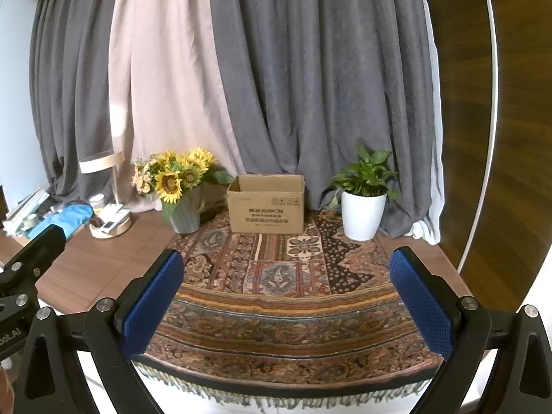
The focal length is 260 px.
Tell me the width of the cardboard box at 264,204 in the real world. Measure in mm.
roughly 229 millimeters
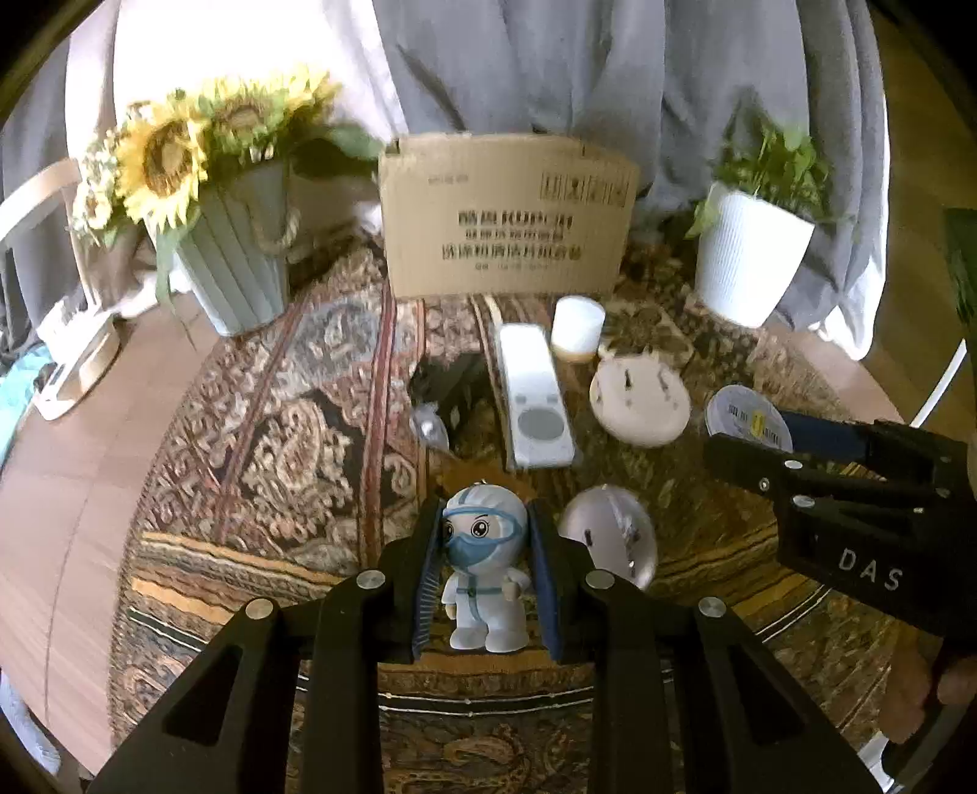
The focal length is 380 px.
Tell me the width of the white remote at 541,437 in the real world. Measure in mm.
roughly 37 millimeters
